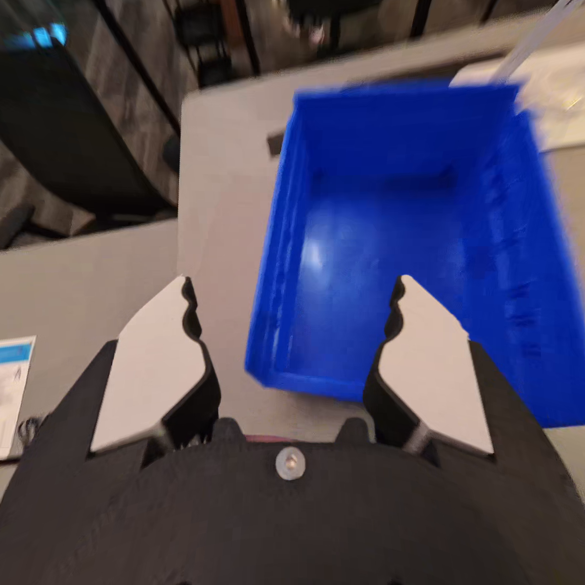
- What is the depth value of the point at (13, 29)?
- 251.3 centimetres
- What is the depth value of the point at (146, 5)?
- 250.7 centimetres
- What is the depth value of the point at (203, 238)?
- 33.1 centimetres
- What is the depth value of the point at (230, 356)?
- 27.7 centimetres
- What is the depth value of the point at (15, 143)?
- 78.3 centimetres
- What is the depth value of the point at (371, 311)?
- 27.2 centimetres
